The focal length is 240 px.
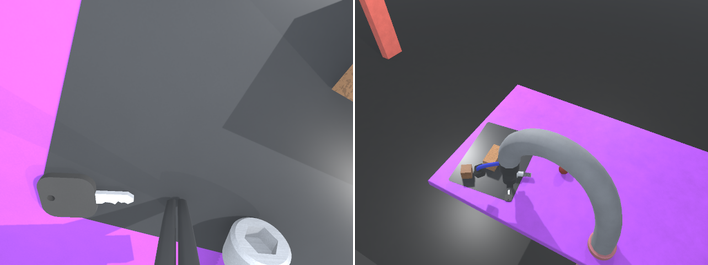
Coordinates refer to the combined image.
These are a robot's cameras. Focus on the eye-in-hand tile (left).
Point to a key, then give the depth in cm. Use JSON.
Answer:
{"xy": [75, 195], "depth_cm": 11.8}

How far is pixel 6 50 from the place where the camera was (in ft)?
0.28

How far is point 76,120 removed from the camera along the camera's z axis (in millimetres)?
101

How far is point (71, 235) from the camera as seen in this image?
0.14m

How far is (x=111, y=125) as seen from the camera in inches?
4.06

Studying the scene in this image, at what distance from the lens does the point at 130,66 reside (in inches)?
3.57

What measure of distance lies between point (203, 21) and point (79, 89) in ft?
0.18

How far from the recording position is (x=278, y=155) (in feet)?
0.38

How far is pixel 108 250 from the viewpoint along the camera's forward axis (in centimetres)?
14.7

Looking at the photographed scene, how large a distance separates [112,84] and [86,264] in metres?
0.12

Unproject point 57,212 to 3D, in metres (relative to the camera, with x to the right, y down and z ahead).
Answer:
(-0.062, 0.042, 0.124)

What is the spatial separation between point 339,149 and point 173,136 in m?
0.08

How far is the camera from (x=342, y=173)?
121mm

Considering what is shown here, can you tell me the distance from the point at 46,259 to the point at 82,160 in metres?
0.09

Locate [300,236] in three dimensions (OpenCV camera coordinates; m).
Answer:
(0.076, 0.063, 0.145)
